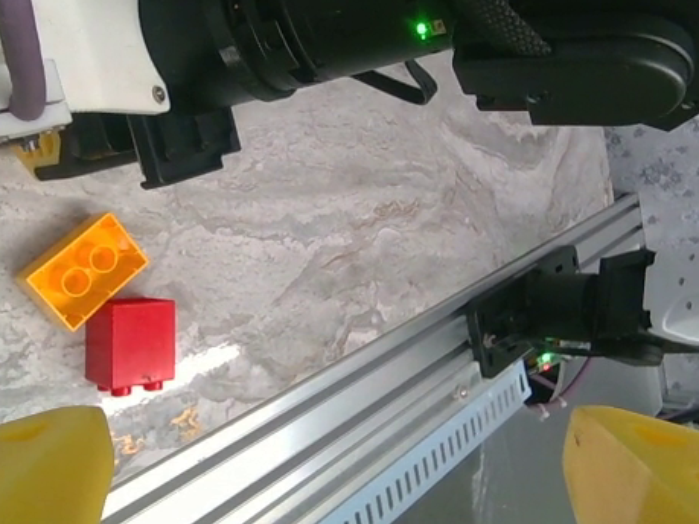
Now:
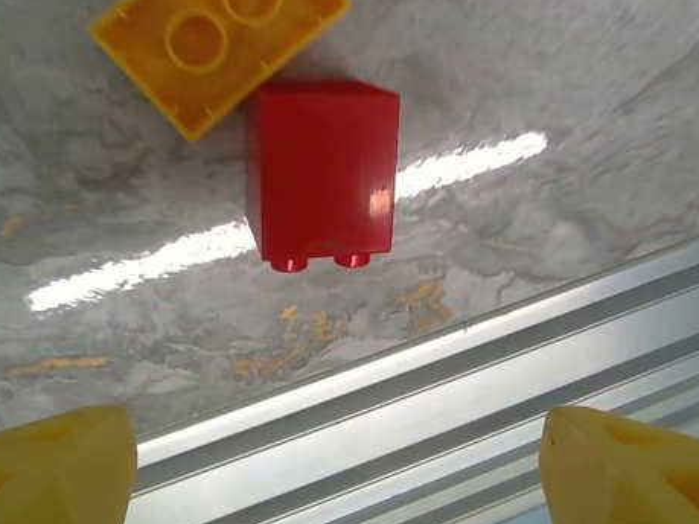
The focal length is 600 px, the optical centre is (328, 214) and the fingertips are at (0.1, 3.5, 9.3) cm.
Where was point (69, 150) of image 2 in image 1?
out of view
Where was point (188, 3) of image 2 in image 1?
[73, 265]
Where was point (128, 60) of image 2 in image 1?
[44, 293]
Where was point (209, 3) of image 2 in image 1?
[83, 264]
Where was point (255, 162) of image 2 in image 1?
[91, 344]
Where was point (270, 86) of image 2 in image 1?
[111, 301]
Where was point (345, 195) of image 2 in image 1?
[151, 349]
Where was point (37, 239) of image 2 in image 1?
out of view
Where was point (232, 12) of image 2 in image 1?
[94, 268]
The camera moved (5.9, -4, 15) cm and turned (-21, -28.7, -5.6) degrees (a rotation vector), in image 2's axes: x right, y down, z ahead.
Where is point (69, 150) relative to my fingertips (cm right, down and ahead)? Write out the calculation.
Match in image 1: out of view, so can't triangulate
Depth ≈ 15.0 cm
Right of the camera = (x - centre x) × depth / focal length = (69 - 328) × 15.0 / 600 = -6.5 cm
Down from the camera = (y - centre y) × depth / focal length = (150 - 214) × 15.0 / 600 = -1.6 cm
From the fingertips = (right, down, depth) - fingertips = (-6.5, -1.6, 15.0) - (0.1, 3.5, 9.3) = (-6.6, -5.1, 5.7) cm
Between the fingers? no
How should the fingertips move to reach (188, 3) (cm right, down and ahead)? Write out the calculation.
Match in image 1: (73, 265)
Lens distortion: small
Without the rotation = (73, 265) rotated by (21, 28.7, 5.6) degrees = (394, 31)
Shift in x = 394 - 188 = 206 px
Pixels from centre = 394 - 328 = 66 px
Depth = (focal length × move right - pixels from centre × move ahead) / shift = (600 × 5.9 - 66 × 15) / 206 = (3540 - 990) / 206 = 2550 / 206 = 12.4 cm
Right of the camera = (x - centre x) × depth / focal length = (188 - 328) × 12.4 / 600 = -2.9 cm
Down from the camera = (y - centre y) × depth / focal length = (3 - 214) × 12.4 / 600 = -4.4 cm
From the fingertips = (right, down, depth) - fingertips = (-2.9, -4.4, 12.4) - (0.1, 3.5, 9.3) = (-3.0, -7.9, 3.1) cm
Between the fingers? no
